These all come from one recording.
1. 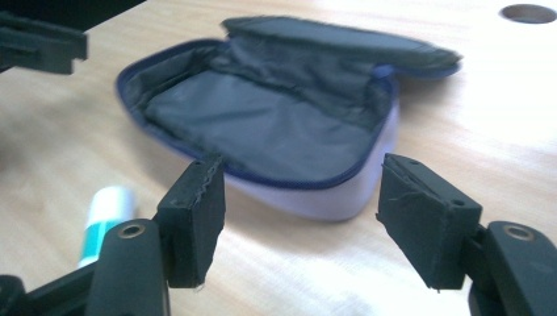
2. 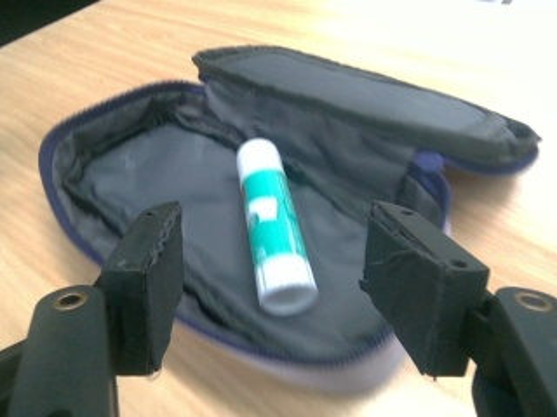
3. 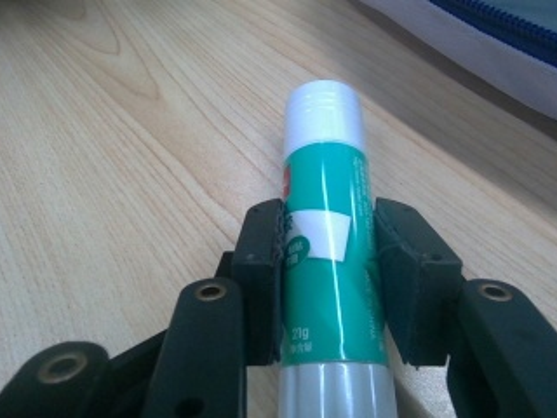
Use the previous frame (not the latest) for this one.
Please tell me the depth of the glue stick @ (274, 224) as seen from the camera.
17.4 cm or so.
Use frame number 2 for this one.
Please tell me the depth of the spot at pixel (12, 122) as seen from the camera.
About 30.2 cm from the camera.
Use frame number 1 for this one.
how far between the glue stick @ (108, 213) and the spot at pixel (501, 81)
Around 30.7 cm, point to point.
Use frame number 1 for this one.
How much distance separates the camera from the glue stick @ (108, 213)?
It's roughly 16.9 cm from the lens.
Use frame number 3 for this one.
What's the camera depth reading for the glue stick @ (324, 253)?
Roughly 7.9 cm from the viewpoint.
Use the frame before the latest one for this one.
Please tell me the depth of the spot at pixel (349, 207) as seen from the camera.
Looks like 21.0 cm.
